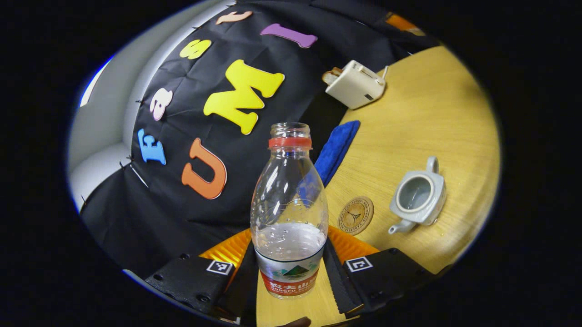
I'd like the distance from the camera to the round coaster located at <356, 215>. Report lengths in cm. Format: JSON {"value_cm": 26.5}
Between the spot at pixel <248, 90> and the spot at pixel <367, 166>, which is nearer the lens? Format: JSON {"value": "spot at pixel <367, 166>"}
The spot at pixel <190, 136> or the spot at pixel <283, 74>, which one's closer? Format: JSON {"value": "spot at pixel <283, 74>"}
Could you estimate how far the spot at pixel <242, 103> is from the camera (cm)? Format: JSON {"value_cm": 55.2}
